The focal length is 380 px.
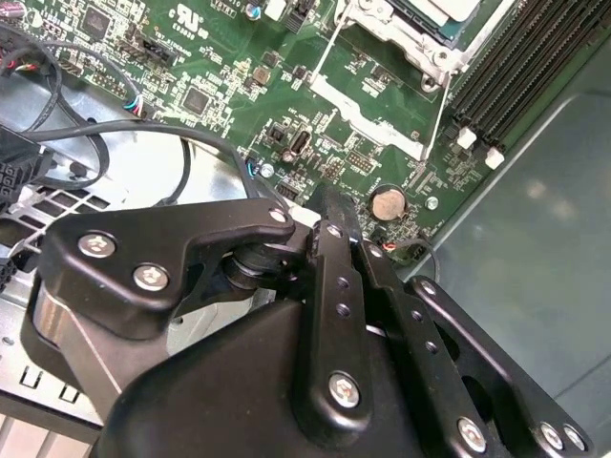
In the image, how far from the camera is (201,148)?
0.224 m

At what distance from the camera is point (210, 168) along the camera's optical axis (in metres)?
0.232

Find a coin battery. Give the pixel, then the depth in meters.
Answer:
(387, 202), 0.225 meters

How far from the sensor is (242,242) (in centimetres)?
10.3

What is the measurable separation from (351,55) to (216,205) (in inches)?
5.22

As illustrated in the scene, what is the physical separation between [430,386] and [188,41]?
0.191 meters

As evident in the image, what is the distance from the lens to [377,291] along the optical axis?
10.4 centimetres

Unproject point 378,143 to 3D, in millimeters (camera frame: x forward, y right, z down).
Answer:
(214, 42, -47)

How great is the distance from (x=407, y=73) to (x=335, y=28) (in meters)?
0.044

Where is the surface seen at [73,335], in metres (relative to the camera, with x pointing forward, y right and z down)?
(0.066, -0.041, 0.019)

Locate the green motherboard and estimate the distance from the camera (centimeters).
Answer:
[220, 67], 19.6 centimeters

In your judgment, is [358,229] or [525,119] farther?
[525,119]

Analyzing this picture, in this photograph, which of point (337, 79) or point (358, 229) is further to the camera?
point (337, 79)

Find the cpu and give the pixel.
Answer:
(442, 10)

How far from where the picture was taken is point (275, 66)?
19.6cm

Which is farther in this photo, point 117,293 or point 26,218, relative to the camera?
point 26,218

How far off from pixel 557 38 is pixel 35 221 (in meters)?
0.280

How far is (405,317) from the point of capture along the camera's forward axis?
0.092 m

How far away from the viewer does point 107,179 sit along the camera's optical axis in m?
0.237

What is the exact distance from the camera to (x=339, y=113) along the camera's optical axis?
0.679 feet
